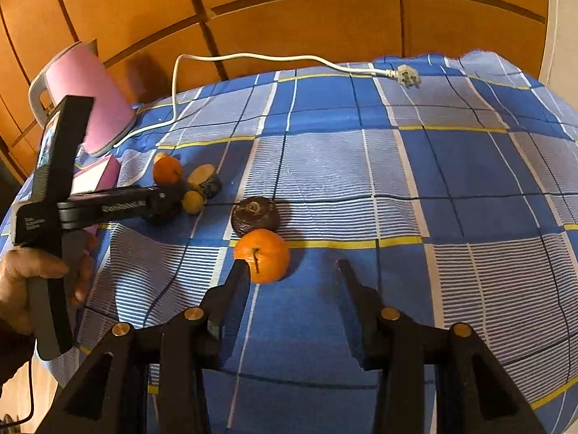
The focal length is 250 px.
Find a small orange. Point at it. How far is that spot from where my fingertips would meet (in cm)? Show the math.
Where the fingertips would meet: at (293, 267), depth ≈ 12.9 cm
Small orange: at (263, 249), depth ≈ 17.0 cm
Ahead = object depth − fingertip depth = 17.0 − 12.9 = 4.1 cm
Right of the fingertips ≈ -2.0 cm
Down from the fingertips ≈ -0.1 cm
Distance = √(ahead² + right² + down²) = √(4.1² + (-2.0)² + (-0.1)²) = 4.6 cm
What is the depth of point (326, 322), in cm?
15.6
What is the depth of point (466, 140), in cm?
24.0
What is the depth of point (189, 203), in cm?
23.9
